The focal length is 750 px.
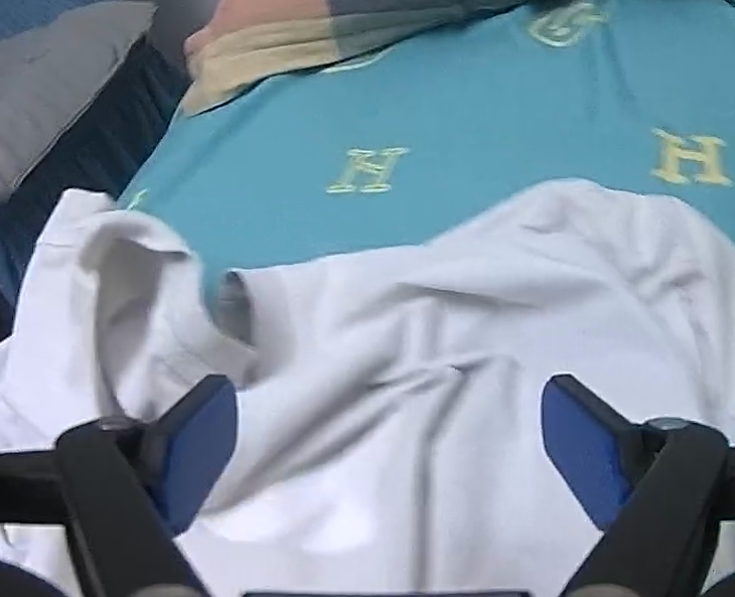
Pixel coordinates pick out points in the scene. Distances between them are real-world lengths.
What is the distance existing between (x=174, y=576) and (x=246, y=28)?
58.4 centimetres

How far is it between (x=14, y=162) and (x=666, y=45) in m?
0.65

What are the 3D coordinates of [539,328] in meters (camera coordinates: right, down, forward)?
(0.069, 0.013, 0.297)

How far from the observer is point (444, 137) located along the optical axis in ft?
1.52

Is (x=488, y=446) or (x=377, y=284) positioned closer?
(x=488, y=446)

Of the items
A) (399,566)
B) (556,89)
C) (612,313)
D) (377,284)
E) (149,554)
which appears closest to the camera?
(149,554)

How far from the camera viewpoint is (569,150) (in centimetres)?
41.1

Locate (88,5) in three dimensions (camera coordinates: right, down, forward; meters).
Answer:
(-0.391, -0.396, 0.925)

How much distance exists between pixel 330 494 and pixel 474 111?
0.965 feet

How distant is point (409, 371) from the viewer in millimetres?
302

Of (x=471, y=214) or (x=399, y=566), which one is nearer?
(x=399, y=566)

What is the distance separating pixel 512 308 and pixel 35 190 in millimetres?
664

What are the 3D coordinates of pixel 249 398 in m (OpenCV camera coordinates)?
(-0.048, 0.041, 0.302)

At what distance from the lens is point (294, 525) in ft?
0.89

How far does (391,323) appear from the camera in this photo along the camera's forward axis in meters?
0.32

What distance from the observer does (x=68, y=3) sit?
3.071 feet

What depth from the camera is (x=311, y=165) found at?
1.616 ft

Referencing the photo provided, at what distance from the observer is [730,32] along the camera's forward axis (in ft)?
1.47

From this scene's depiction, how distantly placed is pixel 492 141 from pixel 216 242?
0.18 meters

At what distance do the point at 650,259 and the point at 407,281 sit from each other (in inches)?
4.24

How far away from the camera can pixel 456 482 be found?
0.25 meters

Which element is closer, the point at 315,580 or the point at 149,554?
the point at 149,554

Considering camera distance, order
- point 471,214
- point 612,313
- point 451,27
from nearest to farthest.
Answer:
1. point 612,313
2. point 471,214
3. point 451,27
